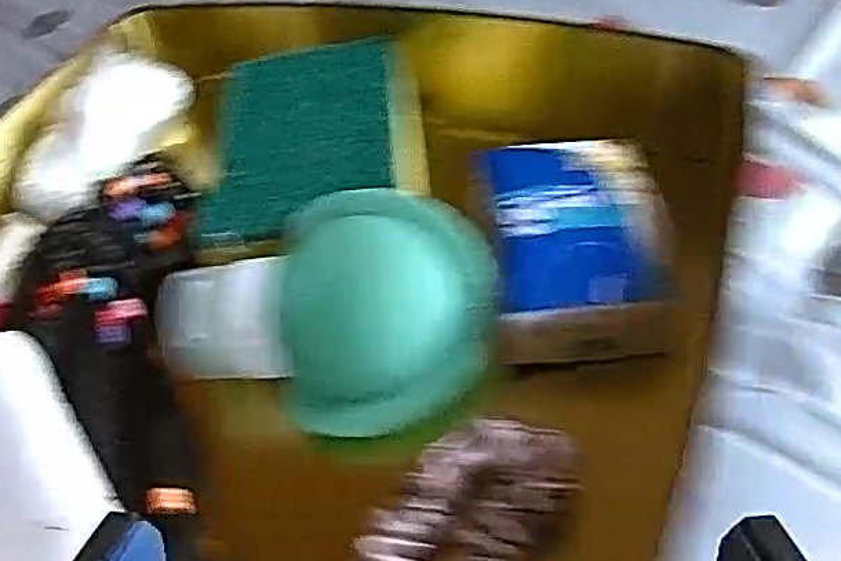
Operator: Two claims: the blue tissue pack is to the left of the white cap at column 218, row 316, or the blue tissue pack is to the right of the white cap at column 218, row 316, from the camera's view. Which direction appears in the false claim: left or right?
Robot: Left
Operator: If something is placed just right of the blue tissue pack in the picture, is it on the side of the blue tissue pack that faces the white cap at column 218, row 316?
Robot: No
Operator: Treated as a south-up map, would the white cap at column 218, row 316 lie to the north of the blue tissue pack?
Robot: Yes
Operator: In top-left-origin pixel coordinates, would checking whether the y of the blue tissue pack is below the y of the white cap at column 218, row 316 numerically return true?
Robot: Yes
